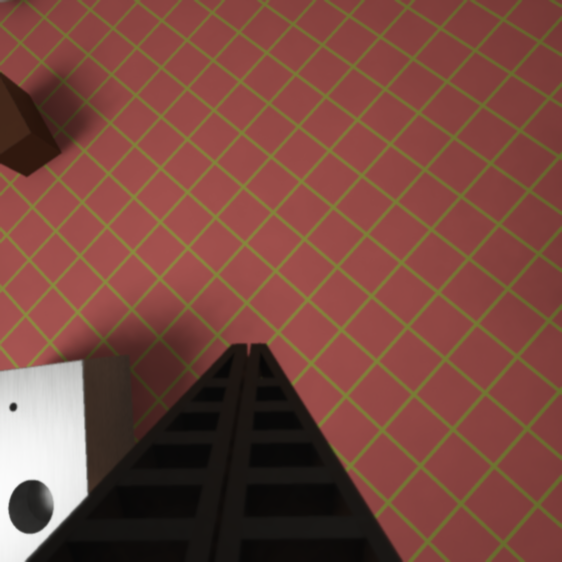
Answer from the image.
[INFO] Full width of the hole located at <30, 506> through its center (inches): 0.9 inches
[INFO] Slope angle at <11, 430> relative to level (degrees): 0 deg
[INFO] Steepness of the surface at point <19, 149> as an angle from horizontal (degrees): 89 deg
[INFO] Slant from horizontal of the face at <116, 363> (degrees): 90 deg
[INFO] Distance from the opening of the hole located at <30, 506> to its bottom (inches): 0.4 inches
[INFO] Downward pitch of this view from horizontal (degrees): 79 deg
